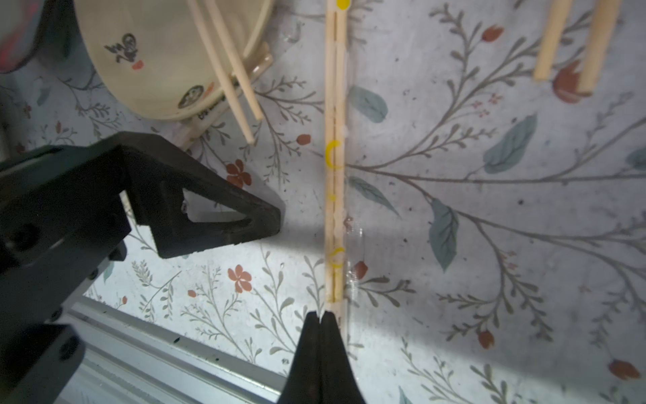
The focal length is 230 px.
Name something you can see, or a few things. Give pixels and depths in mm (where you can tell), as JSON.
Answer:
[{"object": "clear plastic sleeve", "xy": [352, 272]}, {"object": "cream bowl", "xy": [157, 52], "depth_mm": 143}]

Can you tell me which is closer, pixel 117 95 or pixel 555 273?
pixel 555 273

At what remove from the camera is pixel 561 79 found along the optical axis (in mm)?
81

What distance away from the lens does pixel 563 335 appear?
92 millimetres

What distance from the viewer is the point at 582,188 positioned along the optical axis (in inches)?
3.28

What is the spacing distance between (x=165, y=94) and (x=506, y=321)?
0.212 meters

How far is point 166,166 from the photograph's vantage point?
0.327 ft

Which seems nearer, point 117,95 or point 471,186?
point 471,186

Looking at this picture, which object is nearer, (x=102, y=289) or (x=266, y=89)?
(x=266, y=89)

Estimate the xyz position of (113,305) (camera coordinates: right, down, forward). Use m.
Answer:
(-0.192, 0.093, 0.209)

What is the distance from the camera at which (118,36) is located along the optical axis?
0.147 m

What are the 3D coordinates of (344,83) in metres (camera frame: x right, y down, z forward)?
(0.012, -0.051, 0.108)

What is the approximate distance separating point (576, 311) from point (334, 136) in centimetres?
12.0

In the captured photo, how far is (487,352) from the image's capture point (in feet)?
0.337

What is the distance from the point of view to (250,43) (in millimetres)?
103

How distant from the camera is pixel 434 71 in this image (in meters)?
0.095

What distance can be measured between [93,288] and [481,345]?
317 mm

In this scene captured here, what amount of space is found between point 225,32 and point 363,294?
0.449ft
